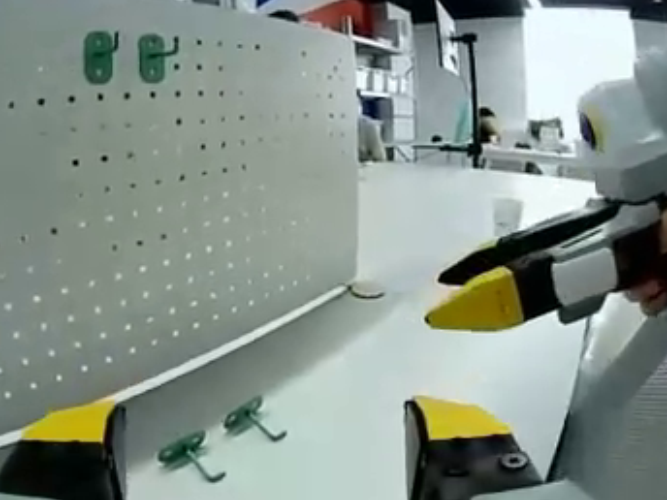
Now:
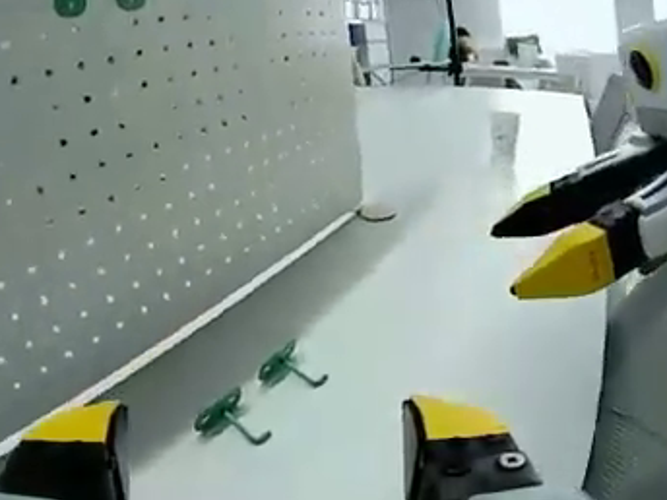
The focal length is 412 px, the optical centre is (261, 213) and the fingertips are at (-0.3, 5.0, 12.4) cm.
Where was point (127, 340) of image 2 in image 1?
[113, 374]
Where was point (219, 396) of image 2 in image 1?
[183, 435]
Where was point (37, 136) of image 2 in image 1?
[57, 183]
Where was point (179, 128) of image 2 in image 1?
[185, 192]
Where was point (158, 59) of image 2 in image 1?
[172, 128]
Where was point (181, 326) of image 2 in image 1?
[164, 370]
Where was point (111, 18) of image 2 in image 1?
[133, 88]
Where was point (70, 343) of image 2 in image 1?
[62, 368]
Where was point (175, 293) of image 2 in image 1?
[163, 340]
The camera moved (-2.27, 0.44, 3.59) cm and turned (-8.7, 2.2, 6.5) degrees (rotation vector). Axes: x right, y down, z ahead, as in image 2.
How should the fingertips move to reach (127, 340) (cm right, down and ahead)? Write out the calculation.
In image 1: (113, 374)
Lens distortion: too large to triangulate
Estimated depth ≈ 32.6 cm
Right of the camera ≈ -11.4 cm
Down from the camera ≈ 10.8 cm
Offset = (right, down, depth) - fingertips = (-11.4, 10.8, 32.6) - (-0.3, 5.0, 12.4) = (-11.1, 5.8, 20.2) cm
If I closed now, would that point be between the fingertips? no
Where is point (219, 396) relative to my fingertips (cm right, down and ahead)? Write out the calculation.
In image 1: (183, 435)
Lens distortion: too large to triangulate
Estimated depth ≈ 29.7 cm
Right of the camera ≈ -3.2 cm
Down from the camera ≈ 14.2 cm
Offset = (right, down, depth) - fingertips = (-3.2, 14.2, 29.7) - (-0.3, 5.0, 12.4) = (-2.9, 9.2, 17.3) cm
If I closed now, would that point be between the fingertips? no
